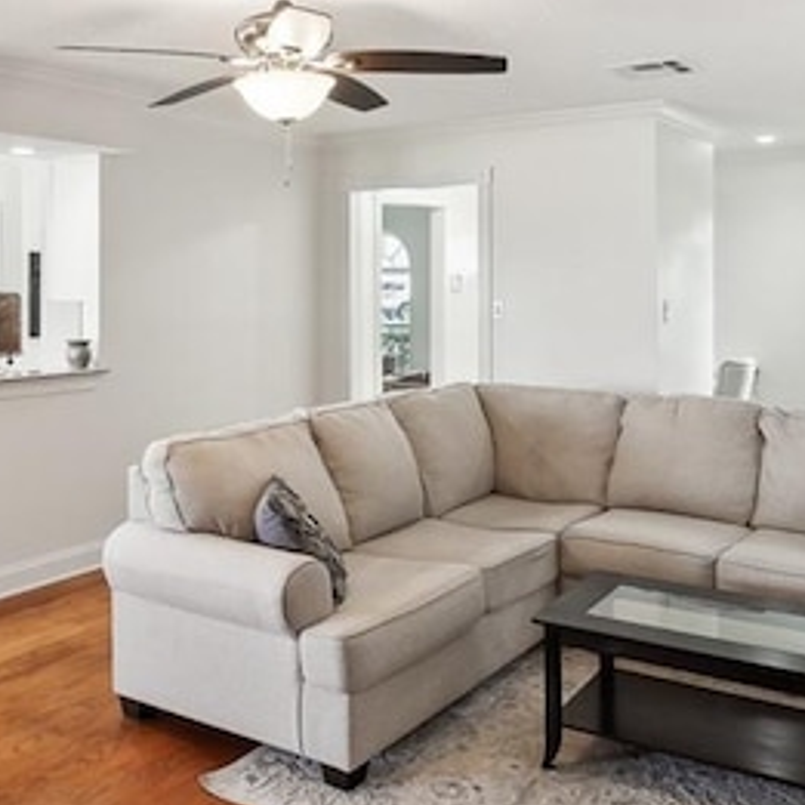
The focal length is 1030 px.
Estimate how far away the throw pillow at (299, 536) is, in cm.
325.2
